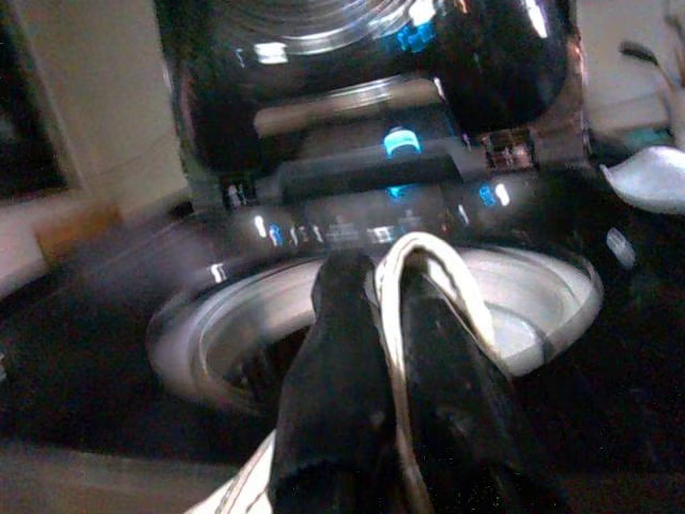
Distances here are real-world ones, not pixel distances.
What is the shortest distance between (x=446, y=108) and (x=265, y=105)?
8.62 inches

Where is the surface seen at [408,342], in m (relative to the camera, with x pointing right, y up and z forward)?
(0.010, -0.014, 0.067)

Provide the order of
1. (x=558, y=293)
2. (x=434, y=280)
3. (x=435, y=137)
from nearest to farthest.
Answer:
(x=434, y=280), (x=558, y=293), (x=435, y=137)

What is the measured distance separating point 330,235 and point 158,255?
20.4cm

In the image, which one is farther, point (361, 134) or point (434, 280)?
point (361, 134)

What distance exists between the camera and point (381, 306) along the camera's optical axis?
0.242 feet

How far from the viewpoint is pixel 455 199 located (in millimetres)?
493

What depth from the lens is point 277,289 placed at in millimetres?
530

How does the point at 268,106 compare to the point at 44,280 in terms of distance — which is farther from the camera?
the point at 268,106

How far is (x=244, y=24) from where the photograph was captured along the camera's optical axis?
52.4cm

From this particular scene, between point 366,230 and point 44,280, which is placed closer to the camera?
point 44,280

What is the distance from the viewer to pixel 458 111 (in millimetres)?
474

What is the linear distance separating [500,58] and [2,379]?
51.0 centimetres

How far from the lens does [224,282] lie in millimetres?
538

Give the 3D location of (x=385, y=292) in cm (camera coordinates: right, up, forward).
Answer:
(0.8, -0.7, 7.7)

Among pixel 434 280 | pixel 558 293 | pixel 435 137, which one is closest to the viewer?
pixel 434 280

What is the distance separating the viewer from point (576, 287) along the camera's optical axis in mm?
365

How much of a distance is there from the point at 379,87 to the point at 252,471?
479 millimetres

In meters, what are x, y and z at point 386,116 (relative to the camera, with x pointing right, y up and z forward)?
(0.050, 0.158, 0.500)

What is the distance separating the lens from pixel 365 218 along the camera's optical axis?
20.93 inches

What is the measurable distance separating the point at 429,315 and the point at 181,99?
0.568m

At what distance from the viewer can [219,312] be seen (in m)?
0.503
